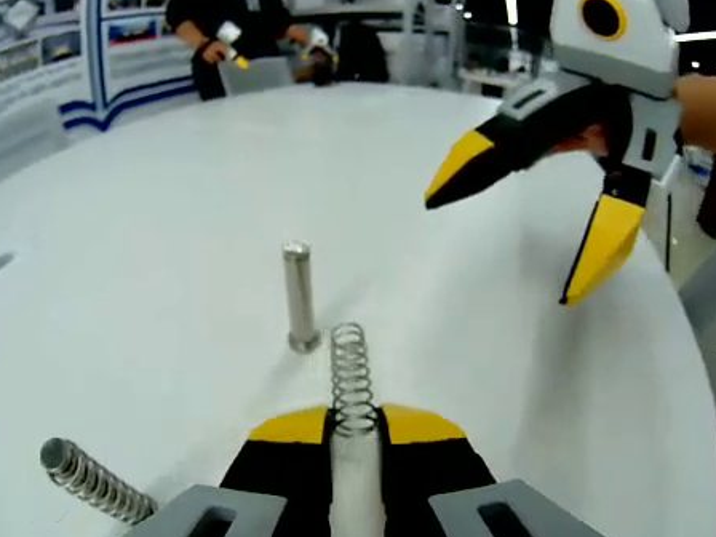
Input: Which one is closer up, point column 301, row 122 or point column 326, row 226?
a. point column 326, row 226
b. point column 301, row 122
Output: a.
Input: Give me the depth of point column 427, row 115.
a. 158.6 centimetres
b. 73.1 centimetres
Output: b.
Input: Depth-wise, which is further back, point column 517, row 232 or point column 152, row 417?
a. point column 152, row 417
b. point column 517, row 232
Output: b.
Input: Depth-wise, point column 520, row 237 or point column 600, row 242: which comes first?
a. point column 600, row 242
b. point column 520, row 237
Output: a.
